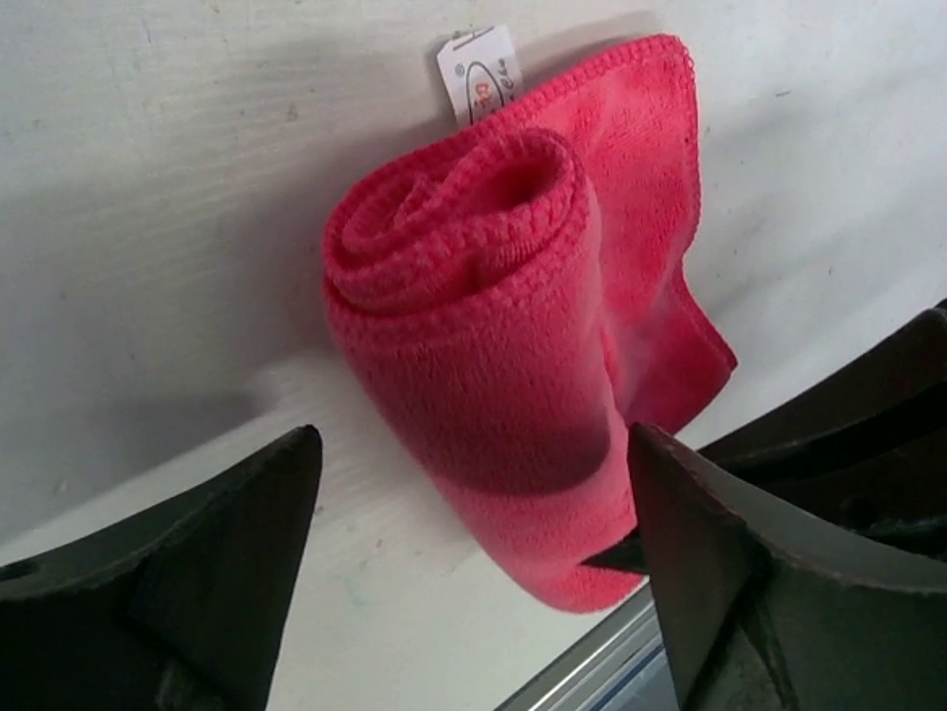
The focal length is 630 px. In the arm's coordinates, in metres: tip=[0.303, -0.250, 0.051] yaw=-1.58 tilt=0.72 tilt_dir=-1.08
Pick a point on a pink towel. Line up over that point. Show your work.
Pink towel: pixel (517, 318)
Going straight down, the gripper lands at: (475, 431)
Error right in the picture ≈ -0.004 m
Error up in the picture ≈ 0.041 m
Picture right, in the arm's axes = (cos(yaw), sin(yaw)) = (cos(-1.58), sin(-1.58)) = (-0.009, -1.000)
Picture up, in the arm's axes = (-sin(yaw), cos(yaw)) = (1.000, -0.009)
Move = error right × picture right + error up × picture up = -0.004 × (-0.009, -1.000) + 0.041 × (1.000, -0.009) = (0.041, 0.004) m
New position = tip + move = (0.303, -0.250) + (0.041, 0.004) = (0.344, -0.246) m
Distance to move = √(0.041² + 0.004²) = 0.041 m
Lined up before the move (within 0.02 m)? 0.041 ≥ 0.02, so no
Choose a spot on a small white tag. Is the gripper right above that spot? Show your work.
Small white tag: pixel (479, 70)
Going straight down, the gripper lands at: (475, 431)
Error right in the picture ≈ 0.031 m
Error up in the picture ≈ 0.072 m
Picture right, in the arm's axes = (cos(yaw), sin(yaw)) = (cos(-1.58), sin(-1.58)) = (-0.009, -1.000)
Picture up, in the arm's axes = (-sin(yaw), cos(yaw)) = (1.000, -0.009)
Move = error right × picture right + error up × picture up = 0.031 × (-0.009, -1.000) + 0.072 × (1.000, -0.009) = (0.072, -0.032) m
New position = tip + move = (0.303, -0.250) + (0.072, -0.032) = (0.375, -0.282) m
Distance to move = √(0.072² + (-0.032)²) = 0.079 m
Lined up (within 0.02 m)? 0.079 ≥ 0.02, so no
